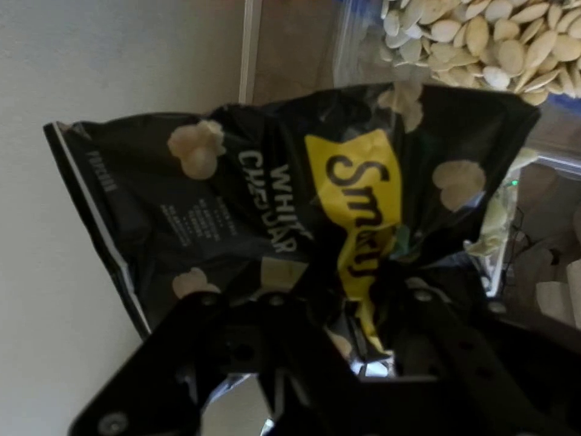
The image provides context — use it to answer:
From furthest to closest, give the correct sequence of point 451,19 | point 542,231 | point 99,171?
point 542,231 → point 451,19 → point 99,171

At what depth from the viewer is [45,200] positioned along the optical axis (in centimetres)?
66.3

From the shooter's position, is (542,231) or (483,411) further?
(542,231)

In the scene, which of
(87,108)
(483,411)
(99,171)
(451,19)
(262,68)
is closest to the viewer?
(483,411)

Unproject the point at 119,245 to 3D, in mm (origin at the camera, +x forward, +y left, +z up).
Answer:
(137, 54, -9)

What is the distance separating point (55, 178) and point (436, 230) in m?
0.669

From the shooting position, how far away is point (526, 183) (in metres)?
1.375

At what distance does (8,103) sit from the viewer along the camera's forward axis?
531 millimetres

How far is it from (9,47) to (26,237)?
281mm

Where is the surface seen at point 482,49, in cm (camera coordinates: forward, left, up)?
(24.2, -10.1, 8.9)

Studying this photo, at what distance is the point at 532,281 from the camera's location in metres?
1.399

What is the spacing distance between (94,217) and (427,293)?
0.101 metres

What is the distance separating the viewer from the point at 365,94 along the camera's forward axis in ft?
0.419

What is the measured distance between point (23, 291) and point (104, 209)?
68.5 centimetres

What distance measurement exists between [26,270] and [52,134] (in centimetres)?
66.3

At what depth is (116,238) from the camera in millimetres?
136

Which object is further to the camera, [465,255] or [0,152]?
[0,152]

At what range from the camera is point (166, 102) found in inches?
35.24

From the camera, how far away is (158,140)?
12.7 centimetres

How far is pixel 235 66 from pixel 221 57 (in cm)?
10.6

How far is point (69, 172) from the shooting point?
13.0 cm

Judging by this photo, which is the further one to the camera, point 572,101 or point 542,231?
point 542,231

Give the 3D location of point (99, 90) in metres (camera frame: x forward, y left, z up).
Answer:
(0.682, 0.300, 0.200)
